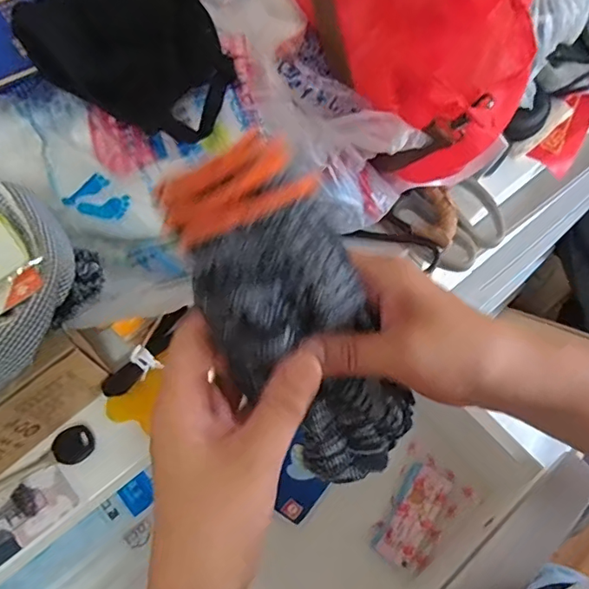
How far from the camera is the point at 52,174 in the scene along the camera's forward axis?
36.1cm

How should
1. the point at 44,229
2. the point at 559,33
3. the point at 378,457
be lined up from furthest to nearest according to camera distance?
1. the point at 559,33
2. the point at 44,229
3. the point at 378,457

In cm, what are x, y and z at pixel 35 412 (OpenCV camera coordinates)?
(-17.2, 8.0, 35.1)

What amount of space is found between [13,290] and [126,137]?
129 millimetres

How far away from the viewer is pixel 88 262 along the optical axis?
32.7 centimetres

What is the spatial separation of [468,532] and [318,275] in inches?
16.32

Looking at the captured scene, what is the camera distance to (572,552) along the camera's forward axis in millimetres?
1086

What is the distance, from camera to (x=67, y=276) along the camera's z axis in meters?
0.312

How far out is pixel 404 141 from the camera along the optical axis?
1.114 ft

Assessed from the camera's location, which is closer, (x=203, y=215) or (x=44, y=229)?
(x=203, y=215)

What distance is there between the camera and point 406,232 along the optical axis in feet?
1.465

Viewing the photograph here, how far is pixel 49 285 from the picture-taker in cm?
29.8

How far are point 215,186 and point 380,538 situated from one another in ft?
1.310

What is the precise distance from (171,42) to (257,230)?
216 mm

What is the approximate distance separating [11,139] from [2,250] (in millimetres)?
109

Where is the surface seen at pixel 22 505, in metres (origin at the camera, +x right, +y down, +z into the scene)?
(-0.189, 0.148, 0.364)

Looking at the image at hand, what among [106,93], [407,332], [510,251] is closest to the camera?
[407,332]

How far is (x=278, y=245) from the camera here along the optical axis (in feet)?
0.679

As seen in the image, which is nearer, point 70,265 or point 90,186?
point 70,265

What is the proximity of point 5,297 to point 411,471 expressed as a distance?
39.3 centimetres

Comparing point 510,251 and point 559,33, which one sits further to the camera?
point 510,251

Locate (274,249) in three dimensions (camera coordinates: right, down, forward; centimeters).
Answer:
(-0.7, -1.7, 20.8)

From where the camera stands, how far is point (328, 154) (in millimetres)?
352
